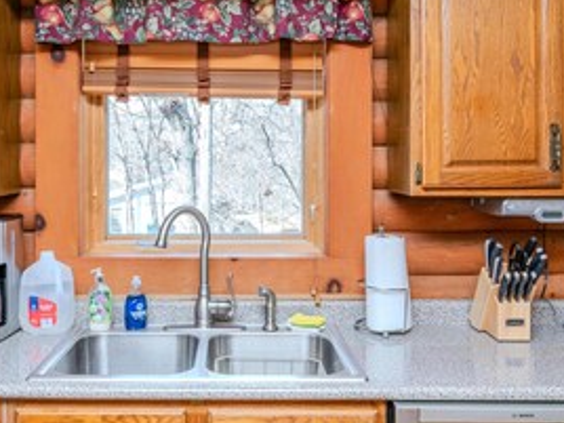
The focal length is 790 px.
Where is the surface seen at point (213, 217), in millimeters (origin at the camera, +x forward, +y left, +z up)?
(2578, 226, -20)

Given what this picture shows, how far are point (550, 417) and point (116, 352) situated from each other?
1223 mm

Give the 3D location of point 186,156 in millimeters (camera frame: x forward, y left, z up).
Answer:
(2576, 316, 180)

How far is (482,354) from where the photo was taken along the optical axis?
2163 mm

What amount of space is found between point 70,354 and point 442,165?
3.84 ft

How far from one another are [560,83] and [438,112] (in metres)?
0.35

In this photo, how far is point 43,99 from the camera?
2446 millimetres

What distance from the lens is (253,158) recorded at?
259 cm

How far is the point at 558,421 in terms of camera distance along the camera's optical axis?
6.09 feet

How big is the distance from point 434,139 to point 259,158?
0.62 metres

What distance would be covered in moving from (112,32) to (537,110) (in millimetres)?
1263

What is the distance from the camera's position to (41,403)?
184cm

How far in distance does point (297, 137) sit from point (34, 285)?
951mm

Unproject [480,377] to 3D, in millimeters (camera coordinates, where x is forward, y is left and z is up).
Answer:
(1939, -478, -401)

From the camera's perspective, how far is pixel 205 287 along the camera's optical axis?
2415mm

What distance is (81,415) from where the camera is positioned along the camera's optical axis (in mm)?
1840

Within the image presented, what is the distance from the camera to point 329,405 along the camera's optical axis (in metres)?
1.87

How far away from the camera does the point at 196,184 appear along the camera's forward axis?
8.46 ft
